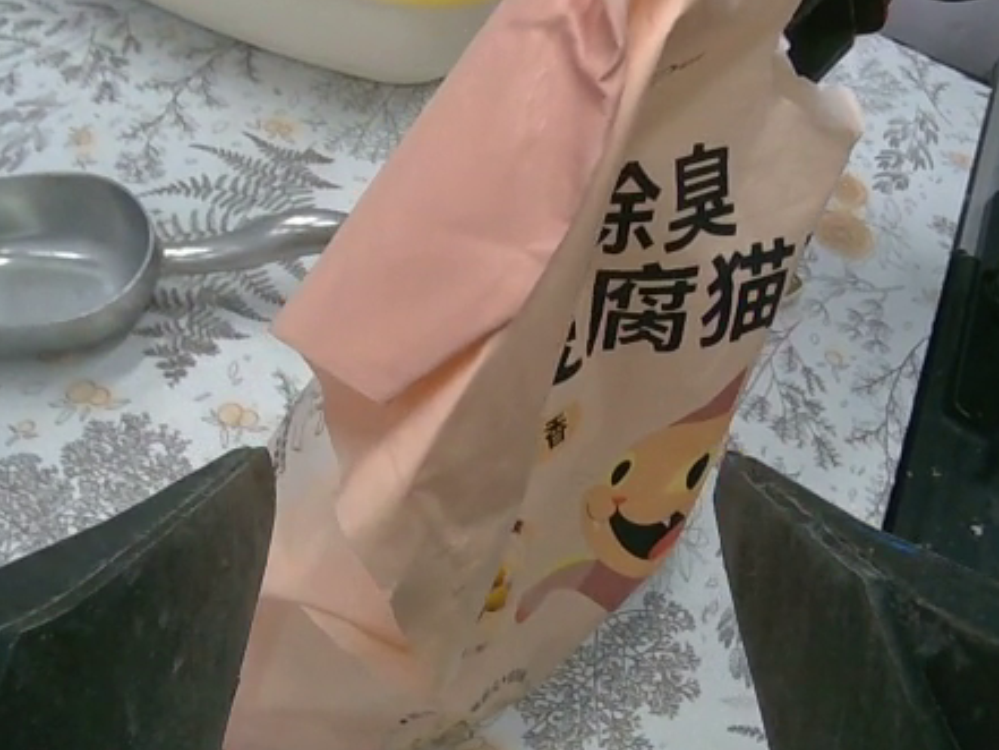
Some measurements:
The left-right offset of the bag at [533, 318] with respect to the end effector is 0.2 inches to the right.
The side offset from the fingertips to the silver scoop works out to 8.0 inches to the left.
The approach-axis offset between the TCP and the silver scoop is 7.9 inches.
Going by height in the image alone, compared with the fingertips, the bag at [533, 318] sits higher.
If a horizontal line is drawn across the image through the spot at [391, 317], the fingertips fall below it.
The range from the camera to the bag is 4.9 inches.
